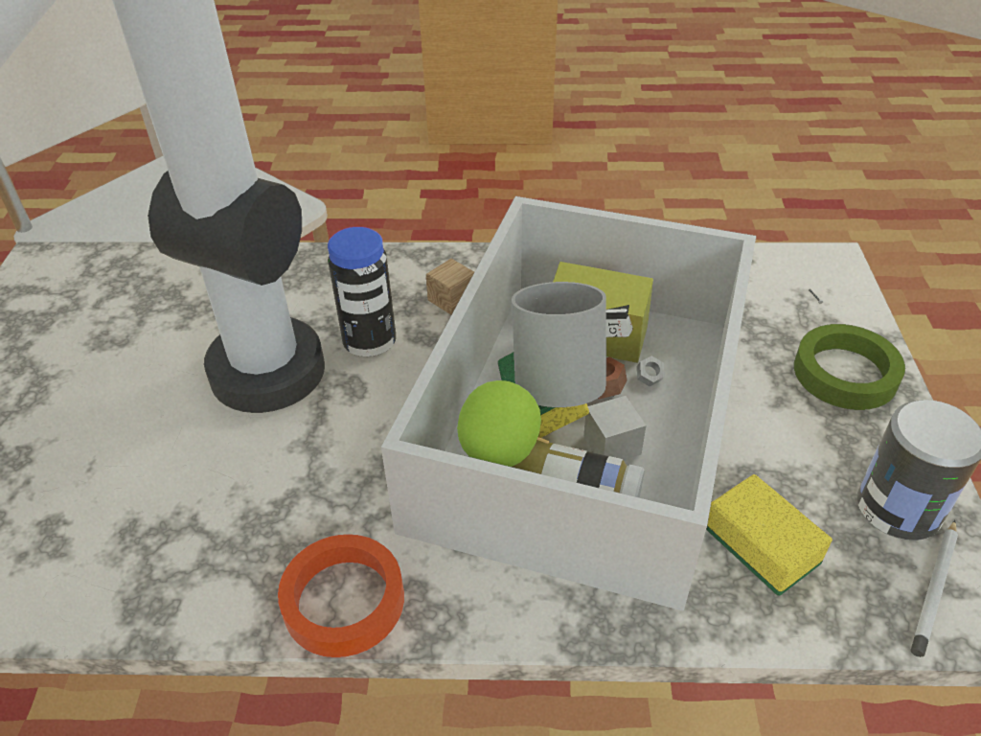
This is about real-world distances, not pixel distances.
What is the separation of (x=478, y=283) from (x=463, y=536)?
24.9cm

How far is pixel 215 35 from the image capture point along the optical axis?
661 millimetres

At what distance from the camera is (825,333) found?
928mm

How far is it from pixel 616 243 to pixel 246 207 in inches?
15.81

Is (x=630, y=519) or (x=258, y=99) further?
(x=258, y=99)

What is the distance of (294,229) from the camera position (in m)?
0.807

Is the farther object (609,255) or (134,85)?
(134,85)

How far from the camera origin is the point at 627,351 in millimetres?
917

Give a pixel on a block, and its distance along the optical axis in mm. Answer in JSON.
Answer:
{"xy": [615, 428], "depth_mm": 805}

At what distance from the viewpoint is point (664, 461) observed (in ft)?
2.725

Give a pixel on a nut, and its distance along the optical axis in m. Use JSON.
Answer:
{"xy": [655, 366], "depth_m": 0.905}

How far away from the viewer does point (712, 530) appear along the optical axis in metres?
0.769

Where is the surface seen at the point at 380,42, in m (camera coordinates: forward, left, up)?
(3.248, 0.413, 1.225)

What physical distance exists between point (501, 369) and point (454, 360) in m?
0.084

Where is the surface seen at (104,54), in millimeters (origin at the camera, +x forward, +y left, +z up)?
(1577, 705, 574)

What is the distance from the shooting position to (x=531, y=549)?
72.7 centimetres

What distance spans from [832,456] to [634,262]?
0.951ft

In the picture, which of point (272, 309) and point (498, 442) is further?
point (272, 309)

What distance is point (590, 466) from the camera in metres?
0.736
